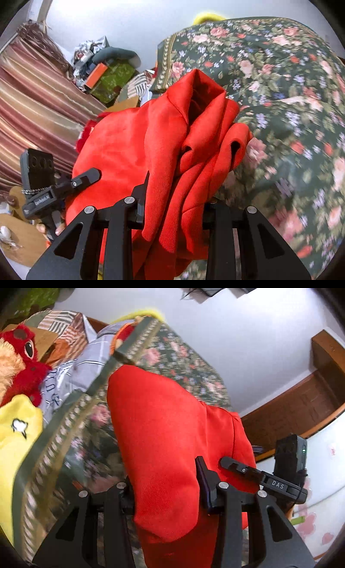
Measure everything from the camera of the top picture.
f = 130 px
Measured from the camera, the spot at 207,195 is 8 cm away.
The z-distance from the camera to the spot at 178,134 is 8 cm.
Taking depth into account, the spot at 159,181 and the spot at 178,134 are 3 cm apart.
Going straight from the spot at 142,50 to the spot at 133,209 covers 156 cm.
